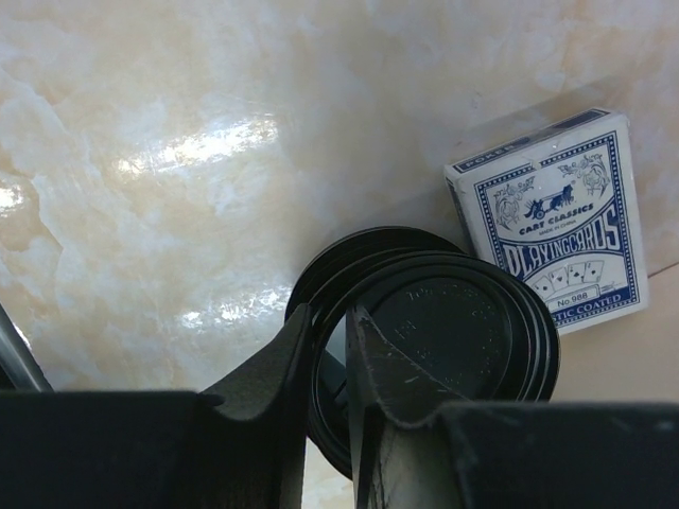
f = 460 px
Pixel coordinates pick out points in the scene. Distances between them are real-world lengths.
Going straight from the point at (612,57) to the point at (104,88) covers 19.9cm.
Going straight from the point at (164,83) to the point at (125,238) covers 7.1cm.
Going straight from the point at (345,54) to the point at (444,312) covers 10.5cm.
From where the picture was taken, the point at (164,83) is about 17.7cm away.
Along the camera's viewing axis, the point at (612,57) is 17.9cm out.
